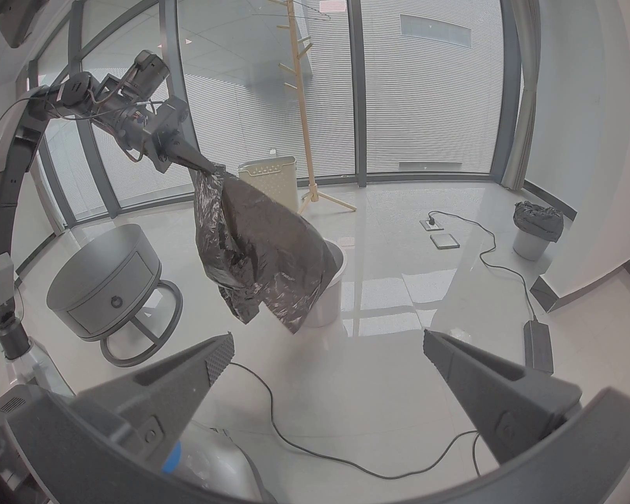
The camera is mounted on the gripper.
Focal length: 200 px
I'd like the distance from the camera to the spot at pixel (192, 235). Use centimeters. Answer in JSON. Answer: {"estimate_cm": 129.9}
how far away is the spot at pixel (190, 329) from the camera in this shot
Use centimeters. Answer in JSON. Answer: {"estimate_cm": 71.3}
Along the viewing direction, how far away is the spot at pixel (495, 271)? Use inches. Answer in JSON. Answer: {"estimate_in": 29.1}
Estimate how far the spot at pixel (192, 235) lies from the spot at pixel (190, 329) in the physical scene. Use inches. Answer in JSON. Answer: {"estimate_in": 31.8}
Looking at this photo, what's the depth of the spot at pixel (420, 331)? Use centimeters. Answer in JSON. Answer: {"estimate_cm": 61.7}
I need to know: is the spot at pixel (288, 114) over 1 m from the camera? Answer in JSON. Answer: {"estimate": true}
